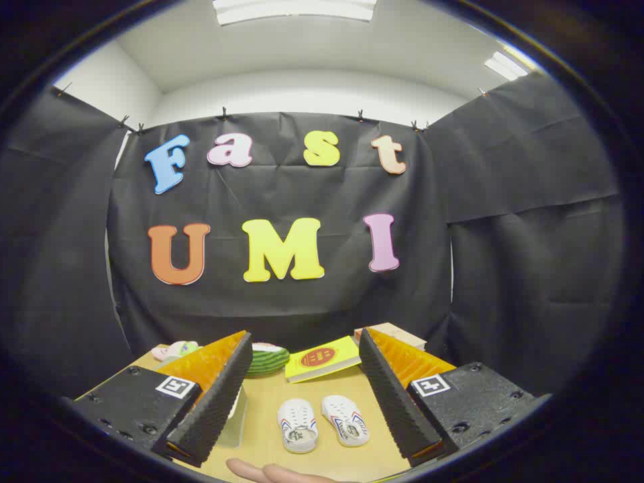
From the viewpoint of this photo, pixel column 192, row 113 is 37 in away.
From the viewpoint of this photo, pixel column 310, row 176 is 40 in away.
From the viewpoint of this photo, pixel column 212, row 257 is 34 in away.
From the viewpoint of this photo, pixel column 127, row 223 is 30 in away.
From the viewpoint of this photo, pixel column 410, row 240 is 42 in away.
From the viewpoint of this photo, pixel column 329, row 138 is 42 in away.
